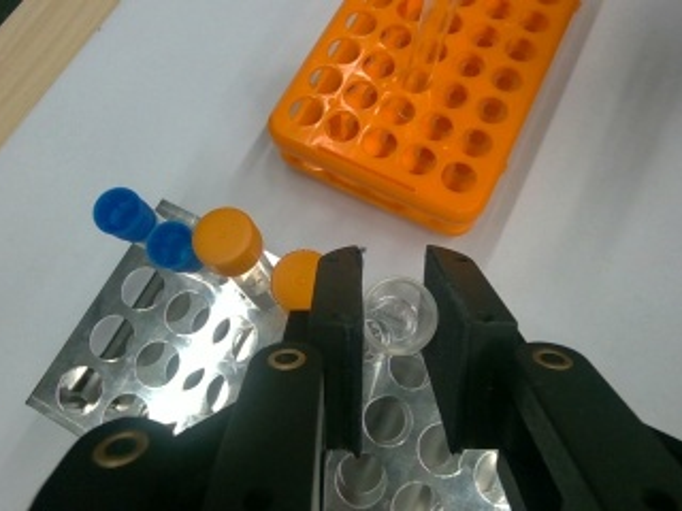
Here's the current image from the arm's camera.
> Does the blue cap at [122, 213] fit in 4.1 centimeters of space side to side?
Yes
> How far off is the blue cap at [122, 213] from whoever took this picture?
15.6 centimeters
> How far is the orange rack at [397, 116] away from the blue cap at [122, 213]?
15.6 centimeters
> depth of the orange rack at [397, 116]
25.5 centimeters
